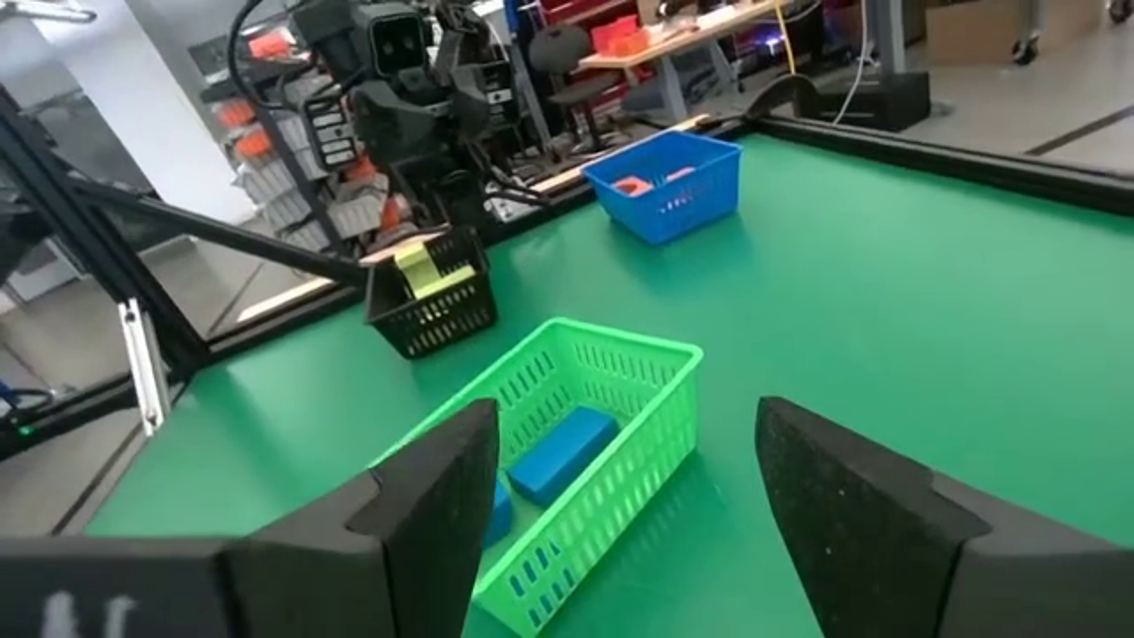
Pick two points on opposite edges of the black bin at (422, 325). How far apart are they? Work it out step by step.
Actual size ~ 10.2 cm
Opposite edges: (369, 324), (488, 269)
Size in the image = sqrt((488 - 369)**2 + (324 - 269)**2) = 131 px
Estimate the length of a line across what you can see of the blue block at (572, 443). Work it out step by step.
Actual size ~ 5.9 cm
Opposite edges: (521, 495), (603, 413)
Size in the image = sqrt((603 - 521)**2 + (495 - 413)**2) = 116 px
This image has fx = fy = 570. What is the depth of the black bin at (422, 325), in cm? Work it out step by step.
Distance from the camera = focal length * actual size / size in the image = 570 * 10.2 / 131 = 44.4 cm
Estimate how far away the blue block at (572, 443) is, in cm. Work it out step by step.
Distance from the camera = focal length * actual size / size in the image = 570 * 5.9 / 116 = 29.0 cm
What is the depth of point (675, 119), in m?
2.25
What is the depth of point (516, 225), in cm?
65.5
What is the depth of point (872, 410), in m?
0.28
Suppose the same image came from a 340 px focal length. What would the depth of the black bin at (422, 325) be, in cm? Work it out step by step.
Distance from the camera = focal length * actual size / size in the image = 340 * 10.2 / 131 = 26.5 cm
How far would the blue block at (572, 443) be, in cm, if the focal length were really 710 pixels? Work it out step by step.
Distance from the camera = focal length * actual size / size in the image = 710 * 5.9 / 116 = 36.1 cm
